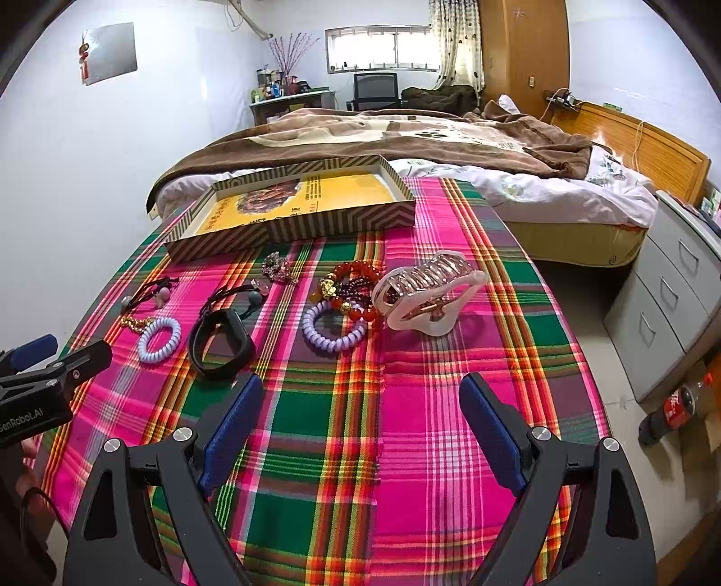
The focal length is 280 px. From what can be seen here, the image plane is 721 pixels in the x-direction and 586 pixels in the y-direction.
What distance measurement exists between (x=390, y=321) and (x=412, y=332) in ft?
0.112

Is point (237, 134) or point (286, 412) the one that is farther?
point (237, 134)

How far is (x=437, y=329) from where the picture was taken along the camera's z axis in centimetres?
20.7

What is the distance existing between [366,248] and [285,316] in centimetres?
12.1

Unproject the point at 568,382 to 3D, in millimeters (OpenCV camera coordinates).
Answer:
(161, 61, 161)

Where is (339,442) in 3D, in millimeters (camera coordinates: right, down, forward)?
(-11, 85, 153)

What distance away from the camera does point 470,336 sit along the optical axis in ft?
0.670

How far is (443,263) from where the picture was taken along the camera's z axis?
7.86 inches

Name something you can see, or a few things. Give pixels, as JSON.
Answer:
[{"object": "cola bottle", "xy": [675, 406]}, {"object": "purple coil band", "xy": [333, 331]}]

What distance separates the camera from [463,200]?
1.260 feet

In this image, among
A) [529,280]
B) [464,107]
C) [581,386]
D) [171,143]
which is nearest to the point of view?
[581,386]

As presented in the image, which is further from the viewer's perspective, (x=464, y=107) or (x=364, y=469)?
(x=464, y=107)

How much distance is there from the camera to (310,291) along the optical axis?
255 millimetres

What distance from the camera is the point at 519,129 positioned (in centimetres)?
119.2

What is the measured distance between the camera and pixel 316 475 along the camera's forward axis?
138 millimetres

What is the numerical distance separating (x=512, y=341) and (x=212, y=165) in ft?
3.080

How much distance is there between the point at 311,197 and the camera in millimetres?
406

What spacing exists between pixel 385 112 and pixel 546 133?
1.087 meters
